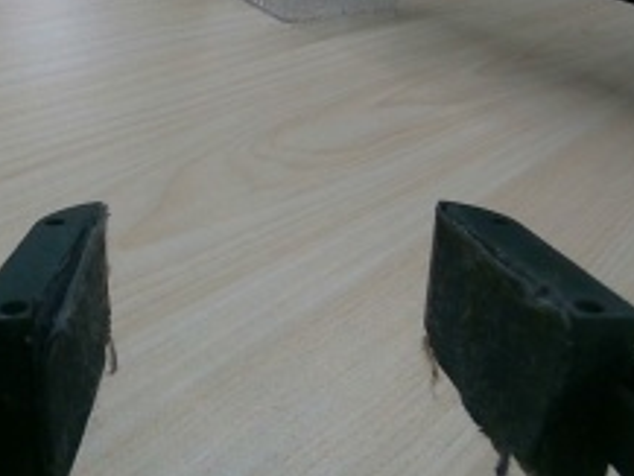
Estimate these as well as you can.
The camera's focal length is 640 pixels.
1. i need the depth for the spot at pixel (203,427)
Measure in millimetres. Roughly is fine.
147
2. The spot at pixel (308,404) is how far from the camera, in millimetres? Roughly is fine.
159
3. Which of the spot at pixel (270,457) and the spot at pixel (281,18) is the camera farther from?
spot at pixel (281,18)
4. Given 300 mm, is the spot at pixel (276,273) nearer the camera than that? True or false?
True.
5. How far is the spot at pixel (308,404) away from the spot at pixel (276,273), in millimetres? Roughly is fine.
48
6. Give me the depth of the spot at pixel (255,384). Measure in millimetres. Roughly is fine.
160
